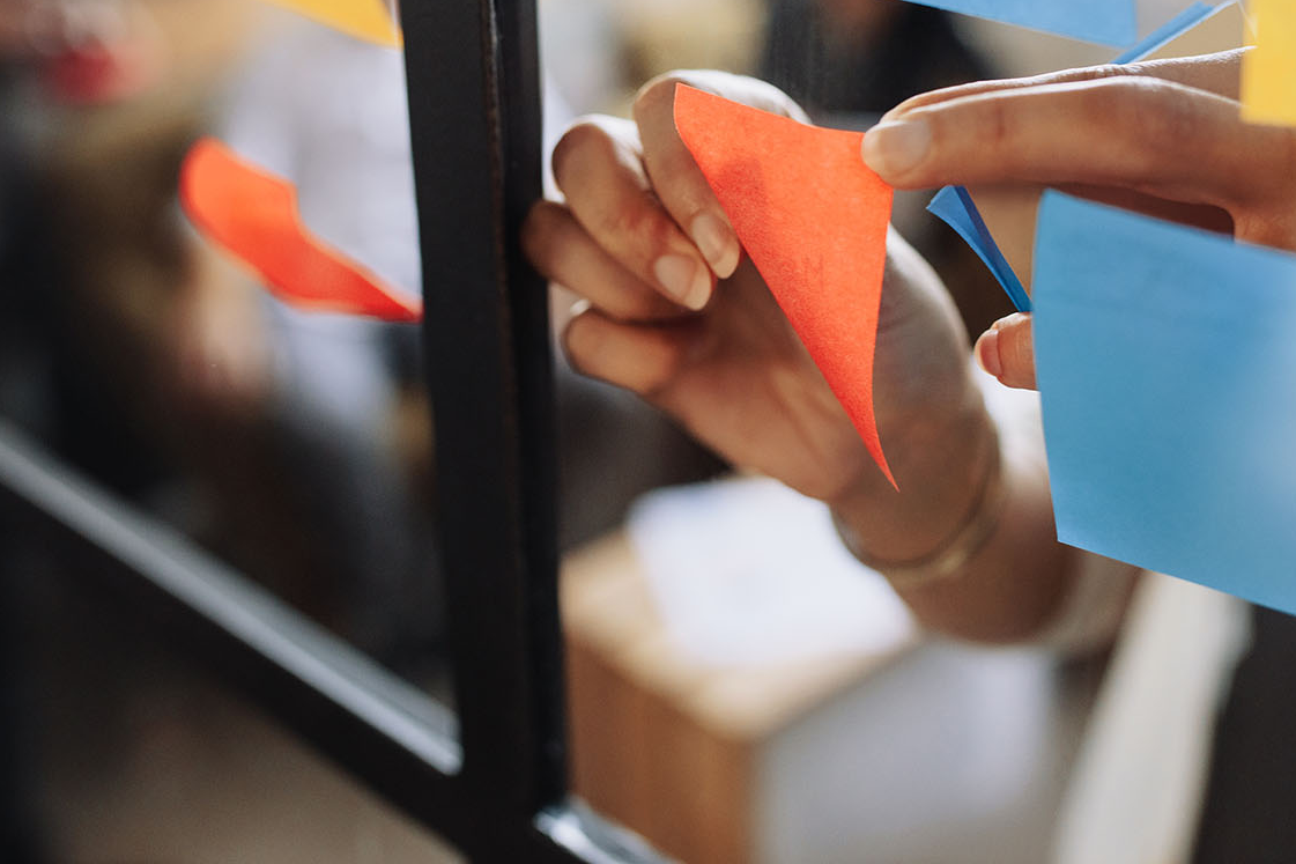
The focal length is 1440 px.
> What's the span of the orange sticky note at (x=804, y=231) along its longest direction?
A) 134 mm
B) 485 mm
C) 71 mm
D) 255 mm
C) 71 mm
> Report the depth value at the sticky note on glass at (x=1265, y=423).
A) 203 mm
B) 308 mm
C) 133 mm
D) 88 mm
A) 203 mm
